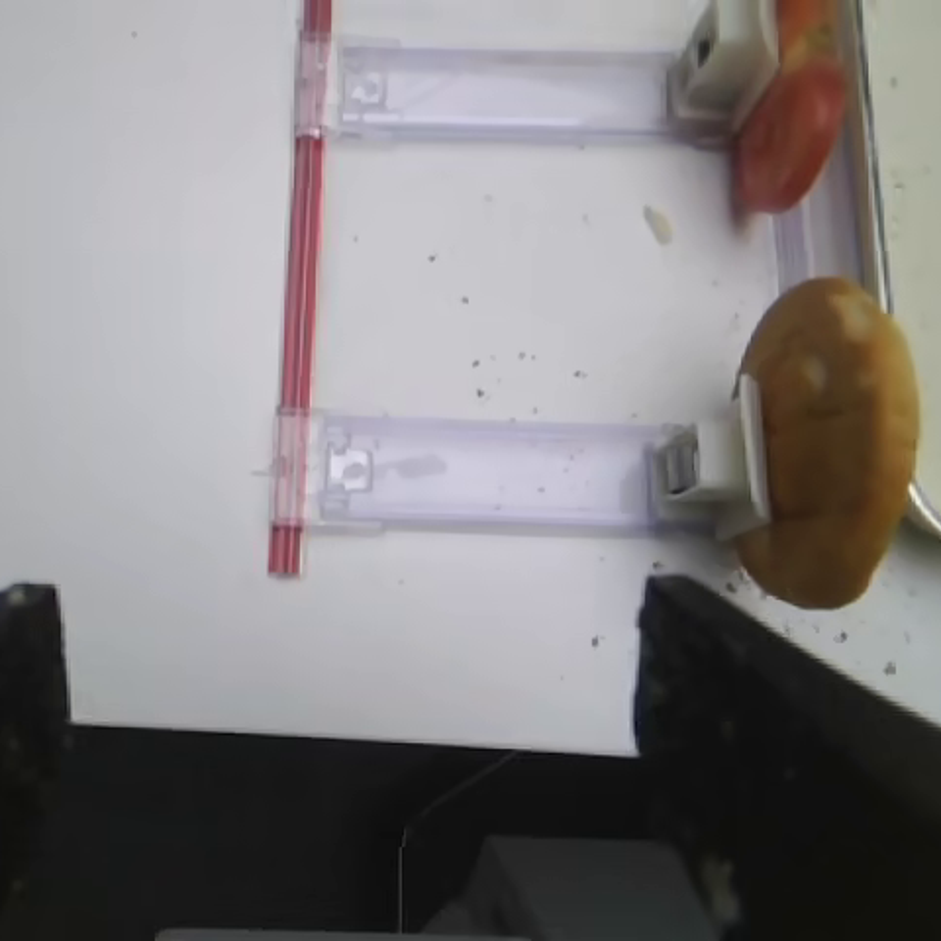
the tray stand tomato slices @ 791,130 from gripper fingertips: 0.25m
